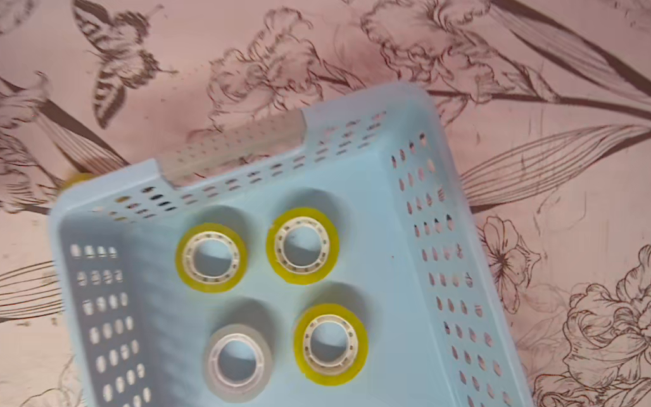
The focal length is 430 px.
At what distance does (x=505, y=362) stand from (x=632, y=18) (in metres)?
0.260

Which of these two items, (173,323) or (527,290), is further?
(527,290)

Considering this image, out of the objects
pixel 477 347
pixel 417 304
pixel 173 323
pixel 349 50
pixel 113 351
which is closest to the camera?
pixel 113 351

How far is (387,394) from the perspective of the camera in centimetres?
29.2

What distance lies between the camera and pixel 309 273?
281 mm

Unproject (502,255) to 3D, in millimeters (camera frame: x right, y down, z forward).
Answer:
(118, 35, 317)

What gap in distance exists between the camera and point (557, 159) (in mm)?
331

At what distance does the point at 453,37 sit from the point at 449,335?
19.5cm

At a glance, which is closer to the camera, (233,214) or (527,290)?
(233,214)

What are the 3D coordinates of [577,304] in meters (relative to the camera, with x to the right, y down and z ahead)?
(0.167, 0.066, 0.318)

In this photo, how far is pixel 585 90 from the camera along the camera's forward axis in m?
0.340

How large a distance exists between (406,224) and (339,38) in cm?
13.5

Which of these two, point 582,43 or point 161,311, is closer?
point 161,311

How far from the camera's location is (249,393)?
26.3 cm

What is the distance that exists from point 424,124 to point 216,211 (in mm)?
145

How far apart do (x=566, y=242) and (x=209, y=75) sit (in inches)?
10.71

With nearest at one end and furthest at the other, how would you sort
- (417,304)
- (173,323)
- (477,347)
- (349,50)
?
(477,347)
(173,323)
(417,304)
(349,50)

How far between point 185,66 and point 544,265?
0.284 meters

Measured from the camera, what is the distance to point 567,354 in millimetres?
313

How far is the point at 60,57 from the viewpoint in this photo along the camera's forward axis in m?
0.299

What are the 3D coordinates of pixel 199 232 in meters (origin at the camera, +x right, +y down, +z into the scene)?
(-0.085, 0.018, 0.274)

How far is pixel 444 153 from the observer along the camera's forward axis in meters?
0.233

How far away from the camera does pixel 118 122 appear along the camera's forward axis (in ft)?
0.975
